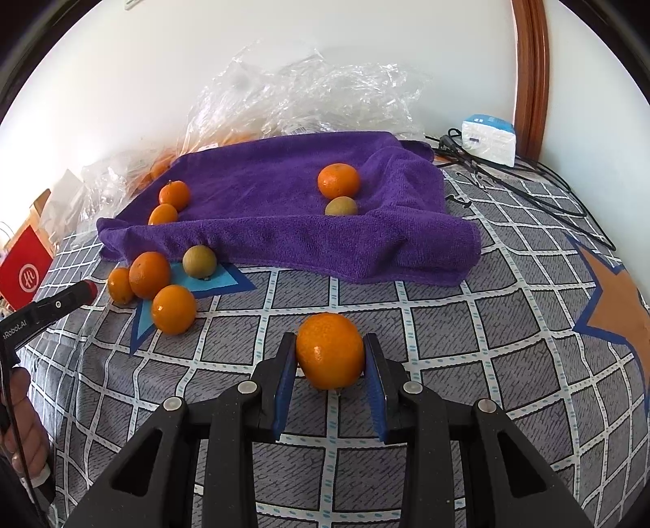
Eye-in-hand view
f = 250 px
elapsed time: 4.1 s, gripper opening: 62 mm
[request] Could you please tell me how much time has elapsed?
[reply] 4.1 s
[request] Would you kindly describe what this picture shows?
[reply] A black gripper is positioned at an orange on a grey checked tablecloth, with more fruit around and on a purple towel and clear plastic bags behind it.
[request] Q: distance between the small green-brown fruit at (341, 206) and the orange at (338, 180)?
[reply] 4.1 cm.
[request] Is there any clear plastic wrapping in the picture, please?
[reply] Yes, there is crumpled clear plastic at the back of the table.
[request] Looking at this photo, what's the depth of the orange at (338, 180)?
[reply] 20.9 cm.
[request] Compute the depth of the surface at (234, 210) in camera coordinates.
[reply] 23.6 cm.
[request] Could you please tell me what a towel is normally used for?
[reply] Drying things
